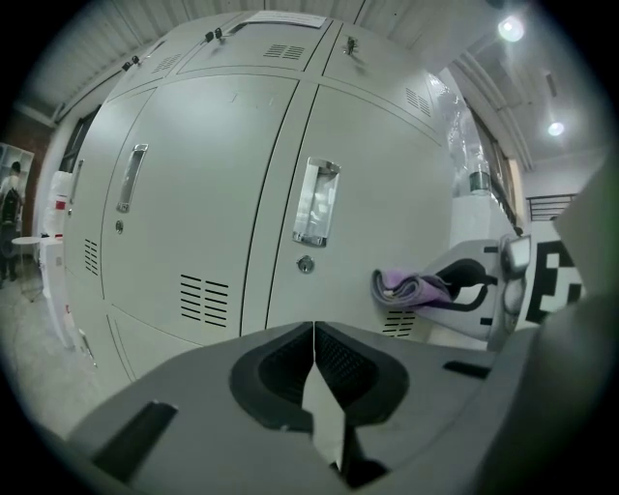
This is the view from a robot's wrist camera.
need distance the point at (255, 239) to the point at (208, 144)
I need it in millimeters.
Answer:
About 141 millimeters, straight-line.
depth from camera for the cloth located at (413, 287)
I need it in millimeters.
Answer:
I'd say 133 millimeters.
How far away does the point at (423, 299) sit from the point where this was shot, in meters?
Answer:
It's 0.126 meters away.
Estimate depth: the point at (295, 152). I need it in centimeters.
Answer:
That's 15.9 centimeters.
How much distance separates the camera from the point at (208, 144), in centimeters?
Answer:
The depth is 13.9 centimeters.
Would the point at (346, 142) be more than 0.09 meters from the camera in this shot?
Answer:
Yes.
